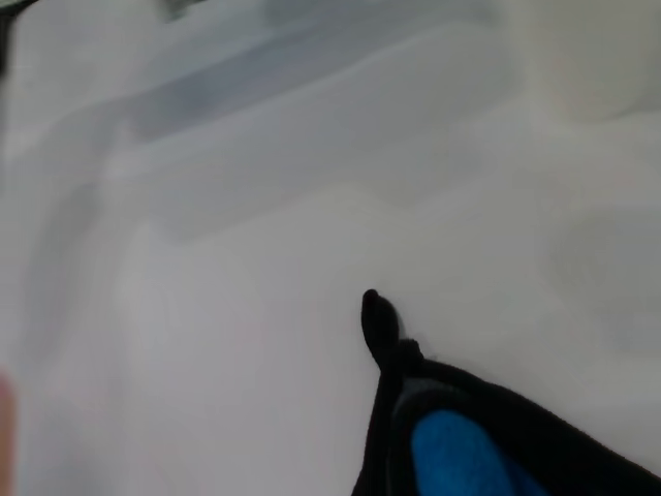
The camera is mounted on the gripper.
1. Let me know the depth of the point at (48, 194). [millimeters] Use a full sentence.
The depth at the point at (48, 194) is 376 mm.
2. distance from the point at (646, 246) to the point at (194, 152) (millimeters)? Use a full sentence.
The point at (194, 152) lies at a distance from the point at (646, 246) of about 228 mm.
3. Which one is closer up, the point at (266, 90) or the point at (646, 246)? Use a full sentence.
Between the point at (266, 90) and the point at (646, 246), the one closer to the camera is the point at (646, 246).
4. What's the depth to the point at (216, 191) (millimeters)? Use a full sentence.
The point at (216, 191) lies at roughly 323 mm from the camera.
5. what depth is the point at (208, 281) at
[millimeters] Use a full sentence.
In camera coordinates, the point at (208, 281) has a depth of 294 mm.
6. How far from the camera would you say the point at (194, 152) is (millimeters)? Use a full sentence.
From the viewpoint of this photo, the point at (194, 152) is 343 mm away.
